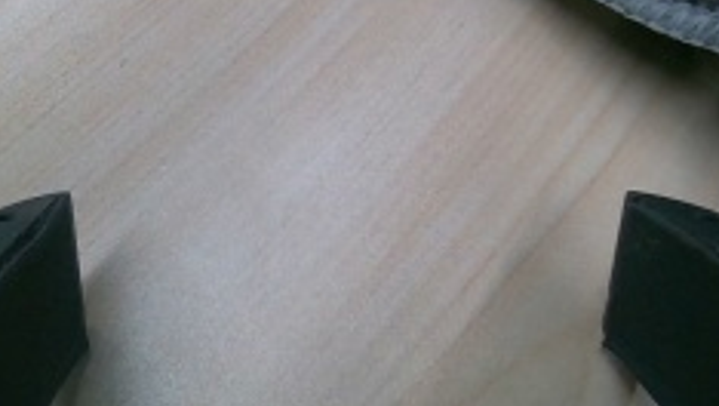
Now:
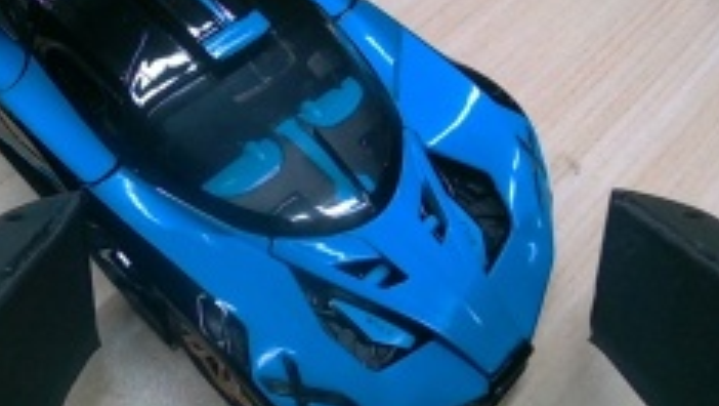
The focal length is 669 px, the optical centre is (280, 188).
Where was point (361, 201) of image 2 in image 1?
out of view
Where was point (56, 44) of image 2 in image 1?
out of view
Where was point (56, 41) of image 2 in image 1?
out of view
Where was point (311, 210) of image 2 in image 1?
out of view
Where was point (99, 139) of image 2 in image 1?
out of view
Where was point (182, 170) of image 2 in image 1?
out of view
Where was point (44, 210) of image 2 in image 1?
on the gripper
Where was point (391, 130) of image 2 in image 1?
out of view
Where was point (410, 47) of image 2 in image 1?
out of view
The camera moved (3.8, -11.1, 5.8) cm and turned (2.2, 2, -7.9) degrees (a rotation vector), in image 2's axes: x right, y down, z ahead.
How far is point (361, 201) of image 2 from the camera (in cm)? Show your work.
Same point in image 1: out of view, so can't triangulate
Estimated depth ≈ 8.8 cm
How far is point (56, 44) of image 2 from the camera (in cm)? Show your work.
Same point in image 1: out of view, so can't triangulate
Estimated depth ≈ 9.1 cm
